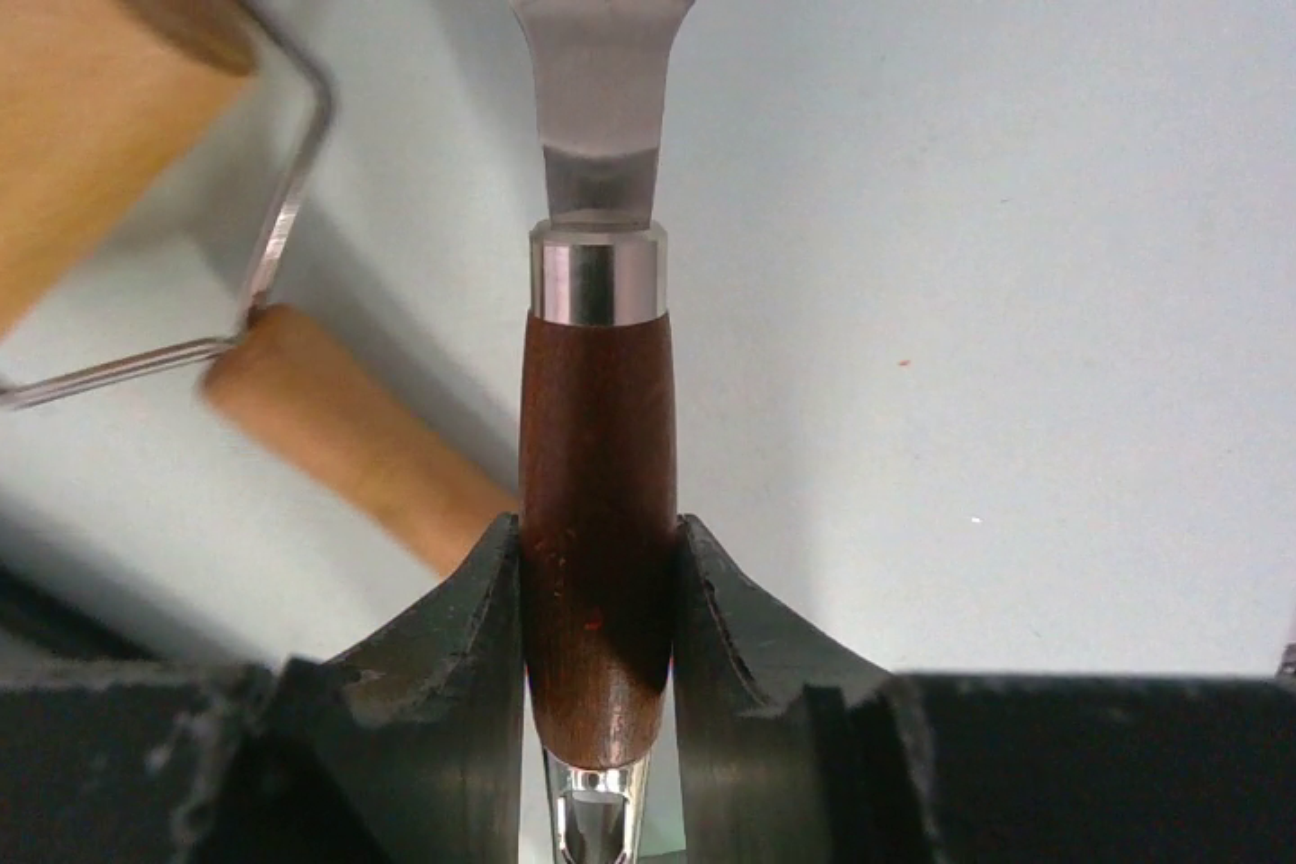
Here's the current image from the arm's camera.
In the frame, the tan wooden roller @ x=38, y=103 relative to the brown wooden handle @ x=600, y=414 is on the left.
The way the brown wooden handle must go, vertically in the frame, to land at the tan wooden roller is up.
